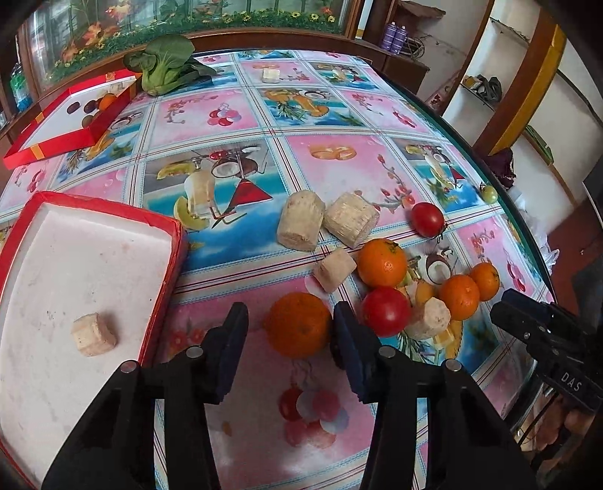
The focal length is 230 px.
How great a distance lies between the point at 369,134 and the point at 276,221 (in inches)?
7.35

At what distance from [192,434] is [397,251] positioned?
14.3 centimetres

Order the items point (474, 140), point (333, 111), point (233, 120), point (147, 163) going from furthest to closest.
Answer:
point (474, 140)
point (333, 111)
point (233, 120)
point (147, 163)

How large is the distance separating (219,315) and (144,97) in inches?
14.52

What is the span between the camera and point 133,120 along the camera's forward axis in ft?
0.742

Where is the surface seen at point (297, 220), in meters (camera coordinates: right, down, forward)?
(0.005, -0.017, 0.145)

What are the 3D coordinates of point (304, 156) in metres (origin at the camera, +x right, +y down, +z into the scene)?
(0.014, -0.088, 0.213)

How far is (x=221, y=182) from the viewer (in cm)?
18.4

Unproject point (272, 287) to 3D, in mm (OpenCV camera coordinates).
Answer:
(-11, 25, 147)

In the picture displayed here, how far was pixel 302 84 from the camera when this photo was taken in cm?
31.8

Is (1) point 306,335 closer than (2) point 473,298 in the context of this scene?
Yes

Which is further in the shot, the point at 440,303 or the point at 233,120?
the point at 233,120

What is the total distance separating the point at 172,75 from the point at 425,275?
1.363 ft

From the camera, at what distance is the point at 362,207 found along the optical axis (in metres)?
0.150

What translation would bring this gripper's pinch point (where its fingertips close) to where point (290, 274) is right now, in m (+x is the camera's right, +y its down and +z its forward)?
(0.001, -0.017, 0.022)

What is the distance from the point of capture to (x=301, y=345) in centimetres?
10.8

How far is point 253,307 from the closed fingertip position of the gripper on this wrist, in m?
0.023

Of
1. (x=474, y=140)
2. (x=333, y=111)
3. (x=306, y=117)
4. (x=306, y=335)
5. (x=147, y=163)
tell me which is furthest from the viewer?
(x=474, y=140)

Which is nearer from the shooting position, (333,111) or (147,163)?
(147,163)

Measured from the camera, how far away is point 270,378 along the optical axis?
118 millimetres

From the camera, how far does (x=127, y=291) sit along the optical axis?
0.126 m

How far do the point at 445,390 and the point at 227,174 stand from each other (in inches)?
8.05

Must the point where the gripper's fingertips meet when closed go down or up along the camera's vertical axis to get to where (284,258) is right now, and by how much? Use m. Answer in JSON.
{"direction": "up", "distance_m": 0.027}

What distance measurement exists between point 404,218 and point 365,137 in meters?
0.122

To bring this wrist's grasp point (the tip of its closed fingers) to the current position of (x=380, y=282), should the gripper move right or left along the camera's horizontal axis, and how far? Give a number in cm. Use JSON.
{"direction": "right", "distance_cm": 5.7}

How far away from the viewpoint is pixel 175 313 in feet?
0.420

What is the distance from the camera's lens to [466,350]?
13.5 centimetres
